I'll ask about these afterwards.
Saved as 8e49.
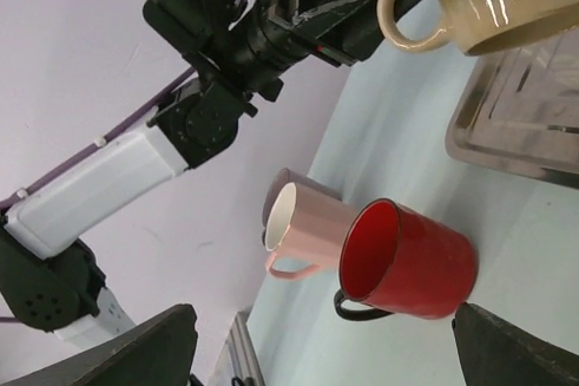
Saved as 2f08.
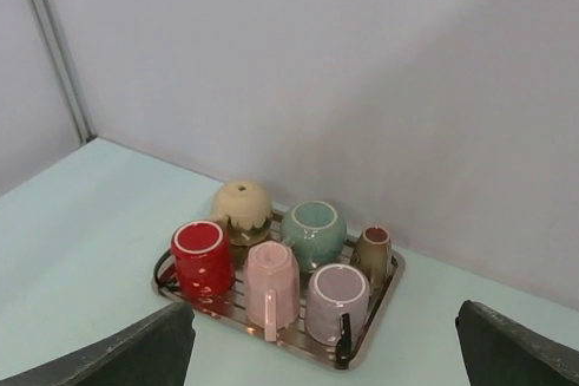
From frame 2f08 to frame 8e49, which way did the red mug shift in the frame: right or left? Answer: right
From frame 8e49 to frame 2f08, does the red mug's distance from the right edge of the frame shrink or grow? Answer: grow
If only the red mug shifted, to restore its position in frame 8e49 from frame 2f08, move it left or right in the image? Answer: right
